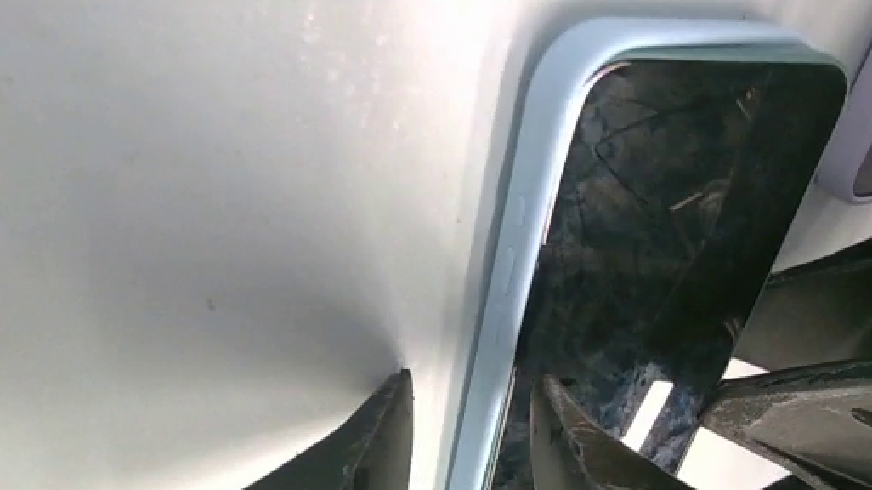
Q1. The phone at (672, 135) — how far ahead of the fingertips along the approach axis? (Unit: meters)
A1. 0.03 m

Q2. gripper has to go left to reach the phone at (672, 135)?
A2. no

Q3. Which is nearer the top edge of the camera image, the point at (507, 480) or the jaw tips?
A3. the jaw tips

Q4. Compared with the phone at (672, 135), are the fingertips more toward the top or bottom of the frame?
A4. bottom

